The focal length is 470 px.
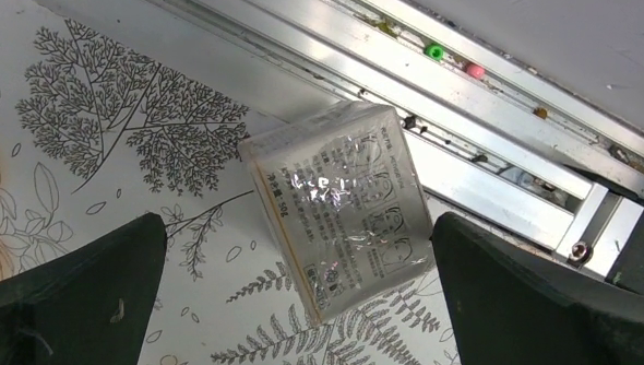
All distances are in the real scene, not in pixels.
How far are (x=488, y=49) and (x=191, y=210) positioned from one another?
0.160m

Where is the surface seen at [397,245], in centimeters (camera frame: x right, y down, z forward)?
(2.4, 2.0, 15.1)

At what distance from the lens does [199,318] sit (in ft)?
0.679

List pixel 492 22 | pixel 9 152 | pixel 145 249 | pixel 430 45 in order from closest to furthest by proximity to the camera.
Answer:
pixel 145 249 → pixel 9 152 → pixel 492 22 → pixel 430 45

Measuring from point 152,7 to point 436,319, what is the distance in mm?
186

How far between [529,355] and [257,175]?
83 millimetres

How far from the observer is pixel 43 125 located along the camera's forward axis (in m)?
0.177

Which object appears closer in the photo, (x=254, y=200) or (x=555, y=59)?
(x=254, y=200)

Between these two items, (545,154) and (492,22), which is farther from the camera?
(545,154)

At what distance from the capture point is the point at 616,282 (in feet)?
0.845

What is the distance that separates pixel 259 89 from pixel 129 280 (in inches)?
3.92

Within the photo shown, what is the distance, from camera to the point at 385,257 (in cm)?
15.1

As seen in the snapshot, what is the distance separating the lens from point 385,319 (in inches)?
8.76

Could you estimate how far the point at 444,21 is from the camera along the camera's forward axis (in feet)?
0.743

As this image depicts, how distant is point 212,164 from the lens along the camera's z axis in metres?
0.192

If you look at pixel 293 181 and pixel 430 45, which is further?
pixel 430 45

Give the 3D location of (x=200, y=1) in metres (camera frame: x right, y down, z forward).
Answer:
(-0.049, -0.073, 0.186)

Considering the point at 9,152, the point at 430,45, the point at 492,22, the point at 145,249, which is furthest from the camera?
the point at 430,45

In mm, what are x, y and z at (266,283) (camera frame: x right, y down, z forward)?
(-24, 44, 208)

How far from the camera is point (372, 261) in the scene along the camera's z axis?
150 mm

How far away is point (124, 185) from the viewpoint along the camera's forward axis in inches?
7.40

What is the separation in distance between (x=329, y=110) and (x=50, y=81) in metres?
0.107

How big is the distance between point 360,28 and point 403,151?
93 mm
